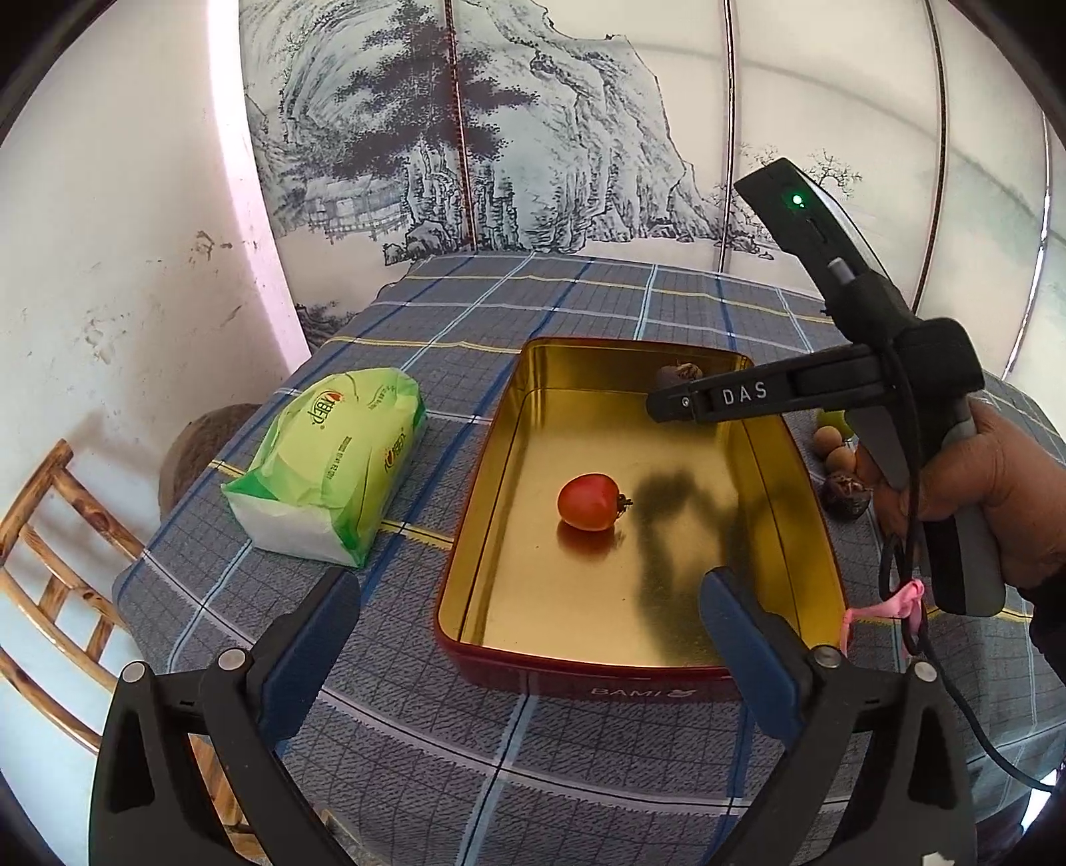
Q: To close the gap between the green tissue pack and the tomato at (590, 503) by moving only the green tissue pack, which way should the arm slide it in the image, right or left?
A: right
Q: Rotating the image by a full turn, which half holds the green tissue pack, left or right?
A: left
